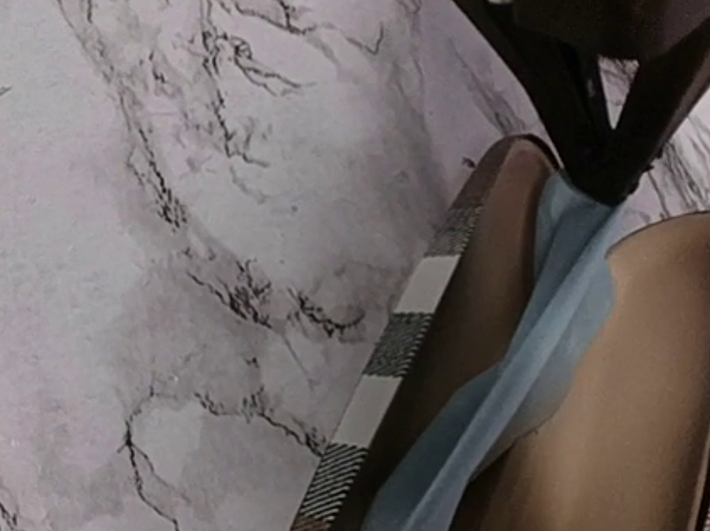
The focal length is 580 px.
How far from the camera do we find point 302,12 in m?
0.190

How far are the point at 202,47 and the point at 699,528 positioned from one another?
18.5 cm

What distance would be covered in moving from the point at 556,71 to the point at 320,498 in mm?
104

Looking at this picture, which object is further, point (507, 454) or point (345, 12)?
point (345, 12)

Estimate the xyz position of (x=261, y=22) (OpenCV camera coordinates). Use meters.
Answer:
(-0.031, -0.082, 0.182)

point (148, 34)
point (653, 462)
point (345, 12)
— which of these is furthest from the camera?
point (345, 12)

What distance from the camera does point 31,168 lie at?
0.138m

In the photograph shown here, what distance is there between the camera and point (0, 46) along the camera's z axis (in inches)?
5.68

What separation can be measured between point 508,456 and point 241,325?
79 millimetres

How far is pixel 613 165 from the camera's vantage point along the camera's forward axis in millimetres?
128

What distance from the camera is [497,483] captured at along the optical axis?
0.142m

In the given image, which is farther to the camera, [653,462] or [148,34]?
[148,34]

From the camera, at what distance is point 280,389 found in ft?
0.476

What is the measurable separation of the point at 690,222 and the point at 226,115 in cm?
14.1

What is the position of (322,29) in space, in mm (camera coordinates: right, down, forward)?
(-12, -82, 191)

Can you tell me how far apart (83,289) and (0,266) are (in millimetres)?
23

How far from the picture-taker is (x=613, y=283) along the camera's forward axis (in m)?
0.160

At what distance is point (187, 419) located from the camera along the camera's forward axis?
133 mm

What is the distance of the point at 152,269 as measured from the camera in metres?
0.142

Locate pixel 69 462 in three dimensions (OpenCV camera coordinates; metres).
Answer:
(-0.067, 0.045, 0.119)

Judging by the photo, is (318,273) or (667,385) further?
(318,273)

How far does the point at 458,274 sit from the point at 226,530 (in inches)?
3.24

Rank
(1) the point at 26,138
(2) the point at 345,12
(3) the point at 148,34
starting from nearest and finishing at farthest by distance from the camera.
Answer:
(1) the point at 26,138 → (3) the point at 148,34 → (2) the point at 345,12
